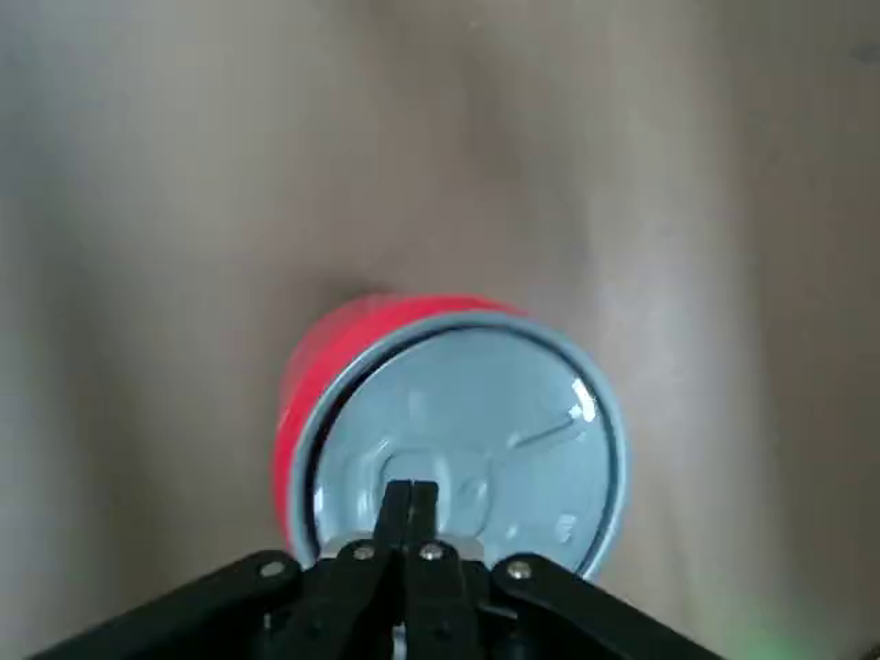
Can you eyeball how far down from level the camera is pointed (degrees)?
approx. 75 degrees
